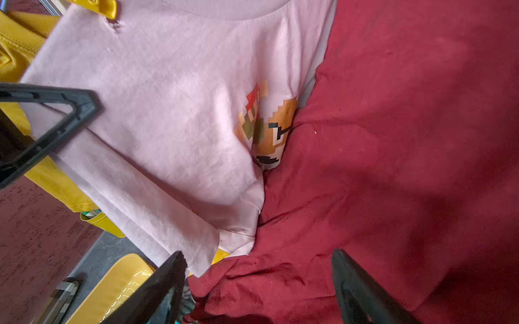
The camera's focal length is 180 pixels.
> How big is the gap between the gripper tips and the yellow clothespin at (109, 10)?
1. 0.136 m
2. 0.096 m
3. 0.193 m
3
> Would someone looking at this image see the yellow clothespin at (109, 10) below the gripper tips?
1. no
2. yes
1
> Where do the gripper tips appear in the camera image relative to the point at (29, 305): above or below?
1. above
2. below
1
